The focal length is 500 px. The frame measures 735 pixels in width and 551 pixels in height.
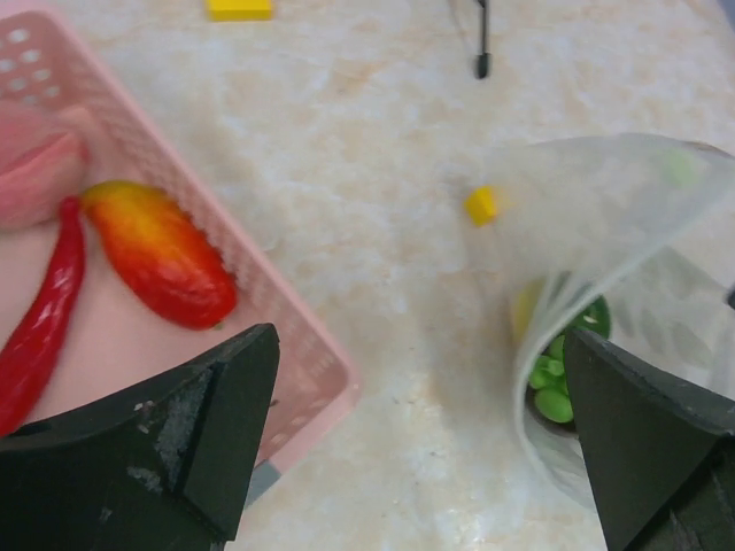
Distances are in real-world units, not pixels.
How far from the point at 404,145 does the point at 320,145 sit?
0.072 metres

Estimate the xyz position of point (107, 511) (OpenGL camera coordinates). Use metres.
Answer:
(-0.037, -0.034, -0.074)

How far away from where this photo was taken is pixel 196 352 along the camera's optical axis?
1.105 feet

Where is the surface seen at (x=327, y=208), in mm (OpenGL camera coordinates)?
(-30, 52, -392)

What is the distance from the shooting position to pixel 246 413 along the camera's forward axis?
5.03 inches

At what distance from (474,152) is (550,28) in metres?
0.200

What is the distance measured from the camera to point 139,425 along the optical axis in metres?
0.082

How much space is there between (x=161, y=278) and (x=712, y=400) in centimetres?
28.8

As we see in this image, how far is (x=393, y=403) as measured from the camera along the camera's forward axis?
356 mm

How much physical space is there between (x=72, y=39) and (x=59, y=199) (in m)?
0.091

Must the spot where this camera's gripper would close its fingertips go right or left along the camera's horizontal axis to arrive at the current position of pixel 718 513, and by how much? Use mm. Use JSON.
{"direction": "right", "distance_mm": 36}

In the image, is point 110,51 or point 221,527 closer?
point 221,527

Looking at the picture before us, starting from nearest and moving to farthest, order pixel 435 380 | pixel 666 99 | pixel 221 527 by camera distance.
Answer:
pixel 221 527 < pixel 435 380 < pixel 666 99

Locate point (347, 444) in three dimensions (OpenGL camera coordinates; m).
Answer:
(-0.013, -0.116, -0.341)

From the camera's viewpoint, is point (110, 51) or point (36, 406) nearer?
point (36, 406)

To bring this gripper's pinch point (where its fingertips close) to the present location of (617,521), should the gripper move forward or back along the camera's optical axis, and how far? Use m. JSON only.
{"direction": "back", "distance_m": 0.046}

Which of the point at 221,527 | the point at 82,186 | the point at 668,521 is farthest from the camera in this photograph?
the point at 82,186

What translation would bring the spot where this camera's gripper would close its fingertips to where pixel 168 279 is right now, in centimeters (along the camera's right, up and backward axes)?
(-13.2, 1.7, -15.7)

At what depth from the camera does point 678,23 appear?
0.574m

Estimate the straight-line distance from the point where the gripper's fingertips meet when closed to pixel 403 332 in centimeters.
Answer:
22.8

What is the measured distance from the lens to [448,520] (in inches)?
13.37

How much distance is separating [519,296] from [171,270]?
0.257 metres

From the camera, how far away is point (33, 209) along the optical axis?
300mm

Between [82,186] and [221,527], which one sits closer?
[221,527]

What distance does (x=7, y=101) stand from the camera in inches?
11.77

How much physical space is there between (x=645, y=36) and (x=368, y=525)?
0.599 metres

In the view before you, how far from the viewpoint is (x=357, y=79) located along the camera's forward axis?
43.5 centimetres
